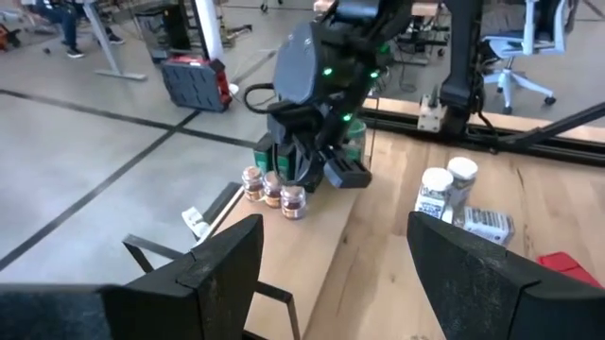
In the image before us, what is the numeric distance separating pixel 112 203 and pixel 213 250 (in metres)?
2.048

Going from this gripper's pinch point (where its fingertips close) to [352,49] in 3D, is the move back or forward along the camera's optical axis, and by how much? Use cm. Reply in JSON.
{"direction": "forward", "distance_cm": 20.5}

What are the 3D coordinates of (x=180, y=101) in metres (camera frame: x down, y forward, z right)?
(-0.619, 2.636, -1.074)

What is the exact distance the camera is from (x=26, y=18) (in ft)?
13.105

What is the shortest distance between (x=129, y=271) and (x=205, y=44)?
73.19 inches

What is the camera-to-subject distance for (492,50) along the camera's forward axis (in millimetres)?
2291

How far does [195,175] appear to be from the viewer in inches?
76.88

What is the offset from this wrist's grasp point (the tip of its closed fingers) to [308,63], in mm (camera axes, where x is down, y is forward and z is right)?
(-122, 177, -6)

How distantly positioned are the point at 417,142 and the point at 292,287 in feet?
1.636

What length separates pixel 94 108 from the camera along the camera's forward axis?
273.4 centimetres

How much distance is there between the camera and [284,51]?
307 millimetres

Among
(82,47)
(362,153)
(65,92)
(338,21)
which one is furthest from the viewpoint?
(82,47)

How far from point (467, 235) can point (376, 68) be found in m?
0.292

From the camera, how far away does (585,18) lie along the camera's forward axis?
3.767 m

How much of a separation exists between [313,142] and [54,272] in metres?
1.690

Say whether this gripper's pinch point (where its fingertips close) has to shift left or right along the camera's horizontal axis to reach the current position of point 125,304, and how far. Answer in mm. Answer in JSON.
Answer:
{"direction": "left", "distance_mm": 33}

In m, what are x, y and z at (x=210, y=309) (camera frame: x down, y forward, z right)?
(0.028, 0.063, -0.020)

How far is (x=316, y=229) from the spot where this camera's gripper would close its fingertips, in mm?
402

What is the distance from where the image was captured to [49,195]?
73.43 inches

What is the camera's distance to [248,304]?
0.089 m

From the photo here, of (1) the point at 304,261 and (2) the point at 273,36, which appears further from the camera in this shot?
(2) the point at 273,36

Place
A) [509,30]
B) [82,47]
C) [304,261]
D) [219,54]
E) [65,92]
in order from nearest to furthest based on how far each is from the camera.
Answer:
[304,261], [509,30], [219,54], [65,92], [82,47]

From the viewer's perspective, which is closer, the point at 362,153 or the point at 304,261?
the point at 304,261

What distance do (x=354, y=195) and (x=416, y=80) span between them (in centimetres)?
251.7

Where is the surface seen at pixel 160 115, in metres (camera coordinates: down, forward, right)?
(-0.485, 2.572, -1.217)

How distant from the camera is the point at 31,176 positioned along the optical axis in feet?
6.674

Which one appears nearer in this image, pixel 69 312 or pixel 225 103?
pixel 69 312
